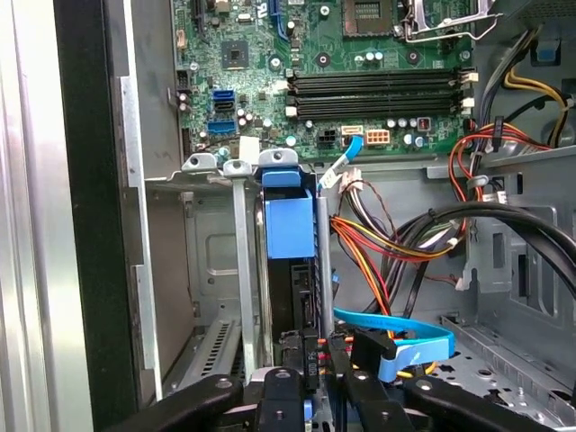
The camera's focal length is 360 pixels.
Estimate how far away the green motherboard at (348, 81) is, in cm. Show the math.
Actual size ≈ 22.4 cm
Edges: (176, 81), (456, 81)
Size in pixels = 456 - 176 = 280 px
Depth = focal length × actual size / size in pixels = 360 × 22.4 / 280 = 28.8 cm
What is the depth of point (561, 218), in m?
0.211
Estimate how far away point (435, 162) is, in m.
0.305
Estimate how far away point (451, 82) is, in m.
0.286
